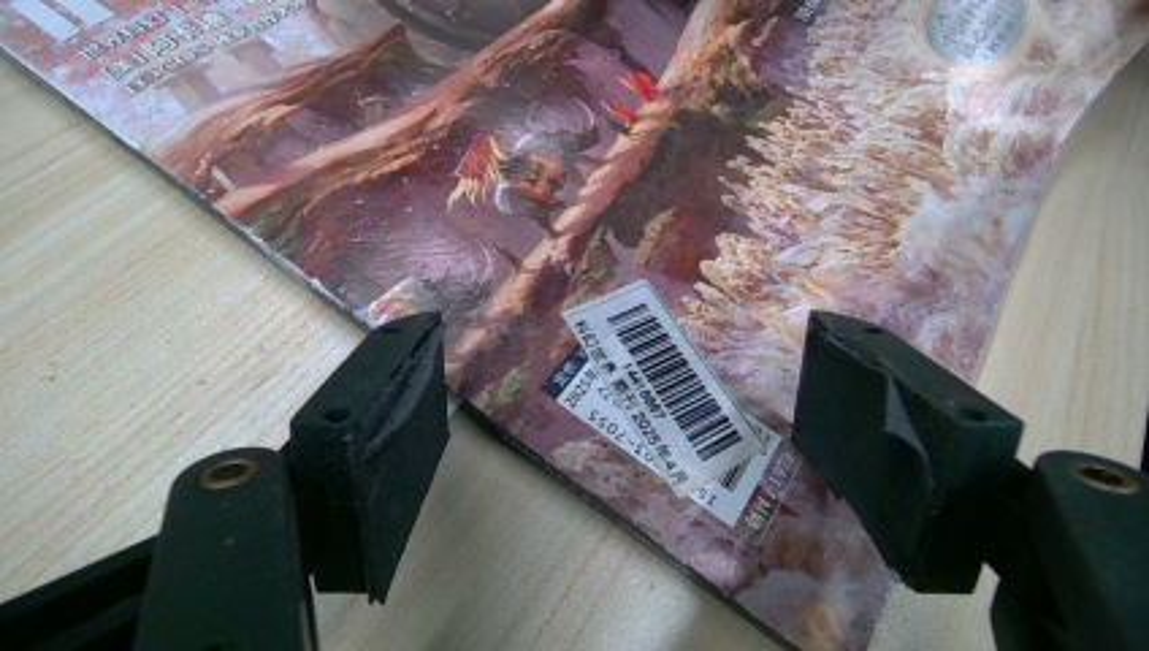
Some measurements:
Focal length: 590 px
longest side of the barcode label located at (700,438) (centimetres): 4
